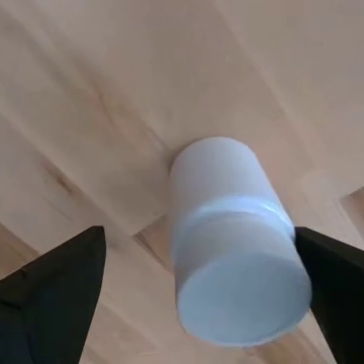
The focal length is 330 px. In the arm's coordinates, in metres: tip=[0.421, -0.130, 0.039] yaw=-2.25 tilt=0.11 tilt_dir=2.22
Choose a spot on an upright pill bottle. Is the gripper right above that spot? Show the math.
Upright pill bottle: pixel (232, 243)
Going straight down, the gripper lands at: (202, 238)
Offset right in the image ~ 0.005 m
Offset up in the image ~ 0.016 m
Image right, in the arm's axes = (cos(yaw), sin(yaw)) = (cos(-2.25), sin(-2.25)) = (-0.628, -0.778)
Image up, in the arm's axes = (-sin(yaw), cos(yaw)) = (0.778, -0.628)
Move = offset right * image right + offset up * image up = 0.005 * (-0.628, -0.778) + 0.016 * (0.778, -0.628) = (0.009, -0.014) m
Target = tip + move = (0.421, -0.130) + (0.009, -0.014) = (0.430, -0.144) m
Distance to move = sqrt(0.009**2 + (-0.014)**2) = 0.017 m
Lined up (within 0.02 m)? 0.017 < 0.02, so yes
